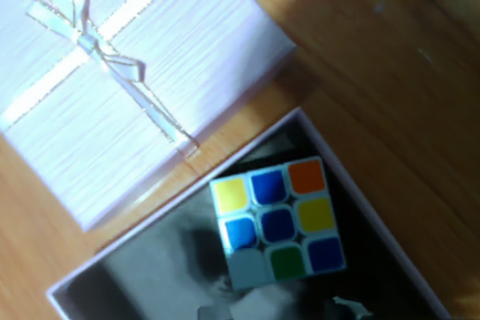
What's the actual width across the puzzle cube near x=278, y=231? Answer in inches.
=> Probably around 2.1 in.
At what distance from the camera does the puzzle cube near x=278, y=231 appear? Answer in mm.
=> 239 mm from the camera.
